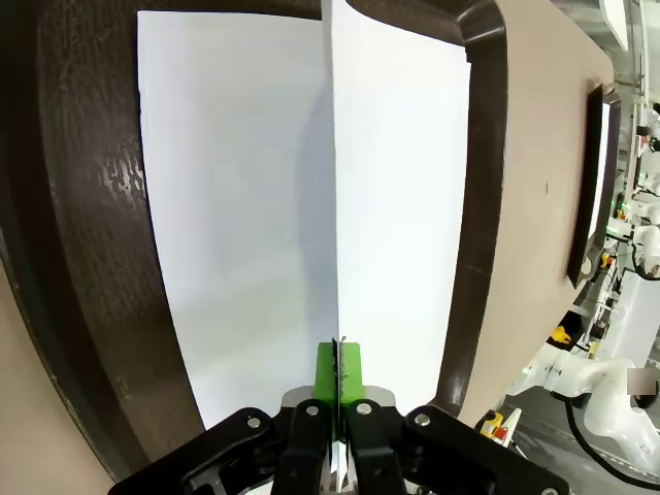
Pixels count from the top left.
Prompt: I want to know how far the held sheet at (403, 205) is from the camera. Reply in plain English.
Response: Relative to the camera, the held sheet at (403, 205) sits at a depth of 22.4 cm.

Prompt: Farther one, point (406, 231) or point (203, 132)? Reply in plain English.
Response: Given point (406, 231) and point (203, 132), the farther one from the lens is point (406, 231).

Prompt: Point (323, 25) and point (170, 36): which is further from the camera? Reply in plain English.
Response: Of point (323, 25) and point (170, 36), the camera is farther from point (323, 25).

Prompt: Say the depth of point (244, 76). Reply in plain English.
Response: From the lens, point (244, 76) is about 13.1 cm away.

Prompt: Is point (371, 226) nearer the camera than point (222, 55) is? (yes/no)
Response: no

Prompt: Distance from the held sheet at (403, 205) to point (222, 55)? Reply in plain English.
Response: Point (222, 55) and the held sheet at (403, 205) sit about 14.0 cm from each other.

